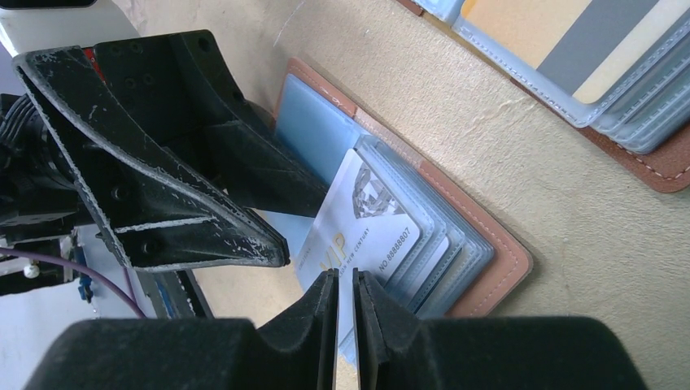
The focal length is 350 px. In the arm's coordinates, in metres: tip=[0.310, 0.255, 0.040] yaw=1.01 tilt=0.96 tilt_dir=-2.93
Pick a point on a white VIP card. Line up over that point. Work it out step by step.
White VIP card: at (363, 236)
Spot straight below the gripper: (363, 256)
Gap right in the picture ≈ -0.001 m
Gap up in the picture ≈ 0.009 m
Picture right, in the arm's axes = (cos(yaw), sin(yaw)) = (cos(1.01), sin(1.01)) = (0.532, 0.847)
Picture up, in the arm's axes = (-sin(yaw), cos(yaw)) = (-0.847, 0.532)
Move = gap right × picture right + gap up × picture up = -0.001 × (0.532, 0.847) + 0.009 × (-0.847, 0.532) = (-0.008, 0.004) m
New position = tip + move = (0.310, 0.255) + (-0.008, 0.004) = (0.302, 0.259) m
Length of the move = √((-0.008)² + 0.004²) = 0.009 m
Already lined up (within 0.02 m)? 0.009 < 0.02, so yes
